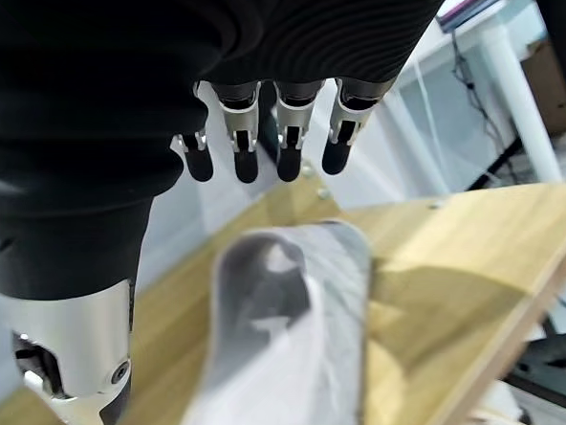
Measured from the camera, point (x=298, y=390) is 14.5 cm away.
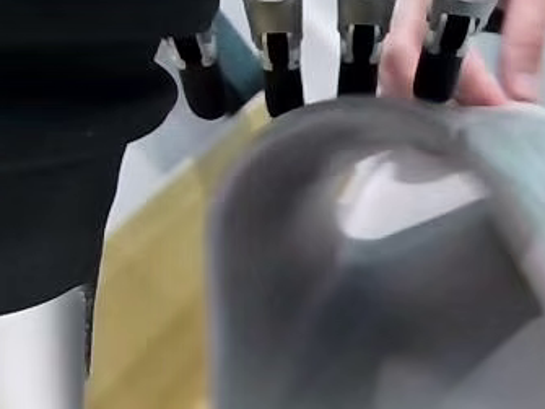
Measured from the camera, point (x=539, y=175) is 11.8 cm away.
